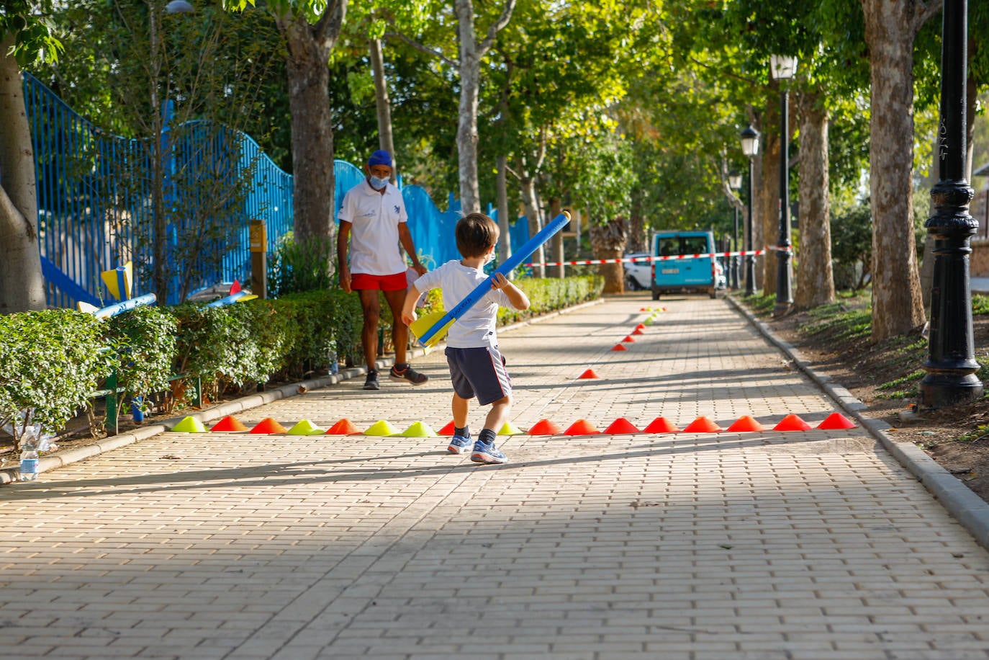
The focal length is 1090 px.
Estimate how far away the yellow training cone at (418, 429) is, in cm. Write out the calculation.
Edge pixels: (401, 434), (435, 434)
True size ≈ 25.4 cm
Size in the image = 435 - 401 = 34 px
Depth = focal length · true size / size in the image = 1090 · 25.4 / 34 = 814.3 cm
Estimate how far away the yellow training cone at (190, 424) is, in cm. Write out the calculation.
Edge pixels: (170, 429), (206, 429)
True size ≈ 26.8 cm
Size in the image = 206 - 170 = 36 px
Depth = focal length · true size / size in the image = 1090 · 26.8 / 36 = 811.4 cm
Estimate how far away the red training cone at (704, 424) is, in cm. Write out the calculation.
Edge pixels: (684, 429), (721, 429)
True size ≈ 27.7 cm
Size in the image = 721 - 684 = 37 px
Depth = focal length · true size / size in the image = 1090 · 27.7 / 37 = 816.0 cm
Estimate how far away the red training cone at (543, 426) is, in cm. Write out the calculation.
Edge pixels: (527, 431), (560, 430)
True size ≈ 24.4 cm
Size in the image = √((560 - 527)² + (431 - 430)²) = 33 px
Depth = focal length · true size / size in the image = 1090 · 24.4 / 33 = 805.9 cm
